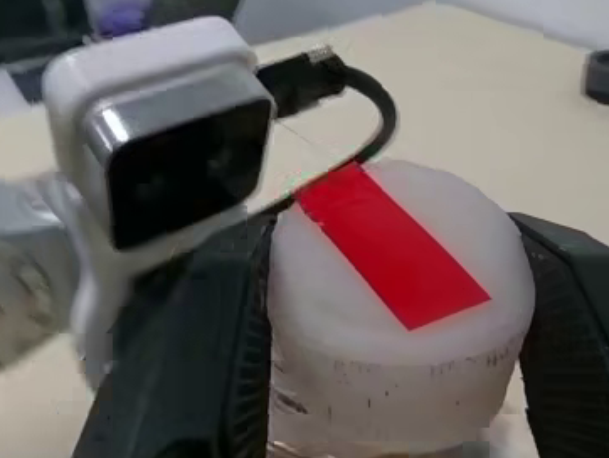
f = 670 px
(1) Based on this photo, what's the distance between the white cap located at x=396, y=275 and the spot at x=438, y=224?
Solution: About 1.2 cm.
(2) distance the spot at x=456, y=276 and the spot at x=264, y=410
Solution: About 2.8 cm.
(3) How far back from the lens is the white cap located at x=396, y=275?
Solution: About 8.4 cm.
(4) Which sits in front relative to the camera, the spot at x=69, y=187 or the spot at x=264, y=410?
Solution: The spot at x=264, y=410.
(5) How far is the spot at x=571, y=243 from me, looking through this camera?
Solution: About 8.4 cm.
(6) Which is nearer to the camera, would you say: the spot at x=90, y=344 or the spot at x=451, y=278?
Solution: The spot at x=451, y=278.
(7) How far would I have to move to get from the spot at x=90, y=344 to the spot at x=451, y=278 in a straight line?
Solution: About 14.0 cm.
